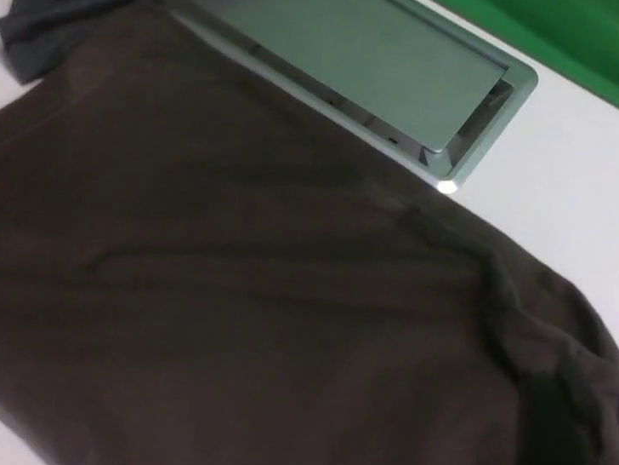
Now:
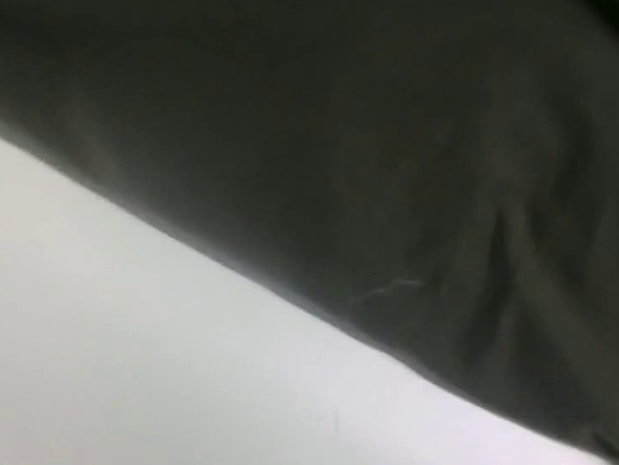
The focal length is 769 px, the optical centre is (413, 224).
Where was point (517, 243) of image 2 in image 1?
out of view
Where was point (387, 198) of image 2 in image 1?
out of view
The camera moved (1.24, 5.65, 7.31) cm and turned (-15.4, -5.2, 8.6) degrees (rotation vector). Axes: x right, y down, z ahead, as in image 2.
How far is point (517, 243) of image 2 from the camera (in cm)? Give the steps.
In image 1: out of view, so can't triangulate
Estimated depth ≈ 31.7 cm
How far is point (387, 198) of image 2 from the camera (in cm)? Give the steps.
In image 1: out of view, so can't triangulate
Estimated depth ≈ 32.0 cm
